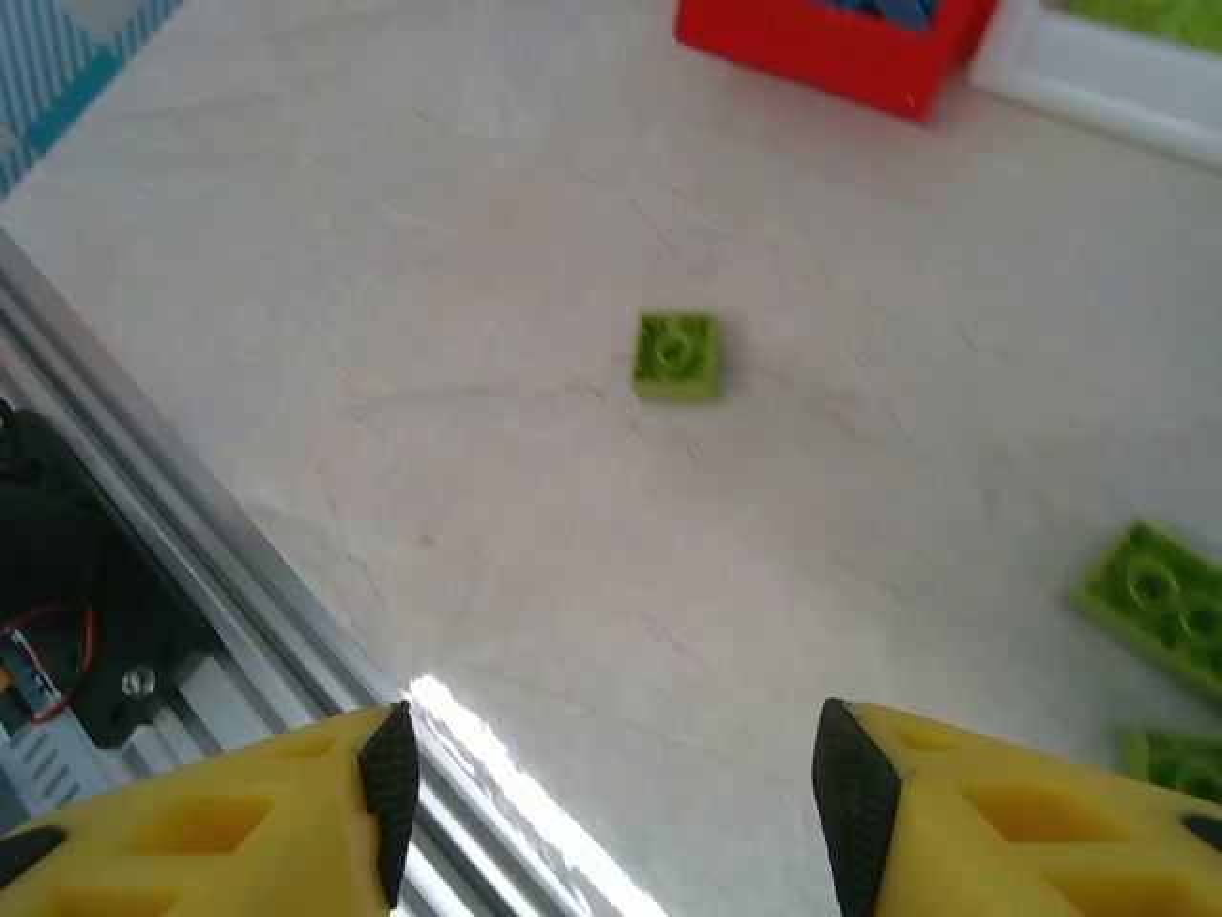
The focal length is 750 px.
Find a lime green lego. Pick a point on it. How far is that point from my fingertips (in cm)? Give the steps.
Where the fingertips would meet: pixel (614, 744), depth ≈ 9.3 cm
Lime green lego: pixel (1156, 593), depth ≈ 23.2 cm
Forward = object depth − fingertip depth = 23.2 − 9.3 = 13.9 cm
Right of the fingertips ≈ 17.1 cm
Down from the fingertips ≈ 0.6 cm
Straight-line distance = √(forward² + right² + down²) = √(13.9² + 17.1² + 0.6²) = 22.0 cm
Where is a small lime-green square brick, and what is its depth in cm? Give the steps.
Pixel: (676, 367)
Edge pixels: (676, 314), (676, 400)
Apparent span = 400 − 314 = 86 px
True span ≈ 3.5 cm
Distance from the camera = focal length × true span ÷ apparent span = 750 × 3.5 ÷ 86 = 30.5 cm
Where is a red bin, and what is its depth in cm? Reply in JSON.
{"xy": [846, 52], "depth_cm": 29.5}
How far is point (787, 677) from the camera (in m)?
0.27
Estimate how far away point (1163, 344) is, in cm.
26.8
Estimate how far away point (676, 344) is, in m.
0.30
